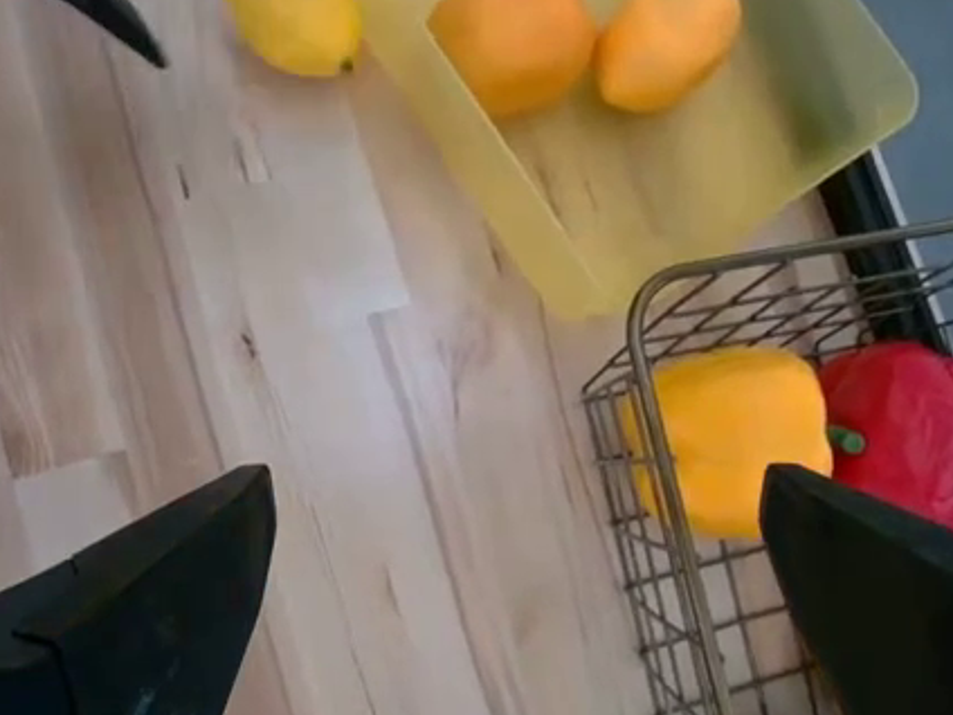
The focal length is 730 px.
**Question:** Is the yellow pepper at [729, 437] more or less of a hazard to an arm working on the right side of the view than to one on the left?
**Answer:** more

**Question:** The yellow pepper at [729, 437] never gets reached by a sideways scan starting at the image centre if the scan goes which way, left or right?
**Answer:** left

